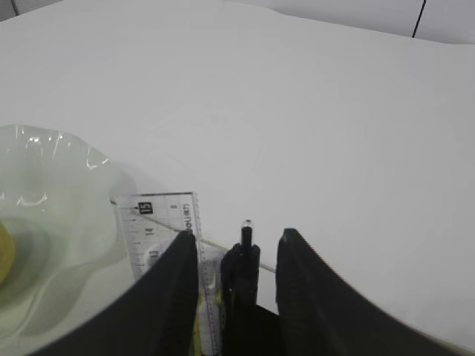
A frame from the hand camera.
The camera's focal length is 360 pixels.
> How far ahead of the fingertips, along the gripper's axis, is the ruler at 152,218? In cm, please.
1.8 centimetres from the fingertips.
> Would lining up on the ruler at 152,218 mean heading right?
No
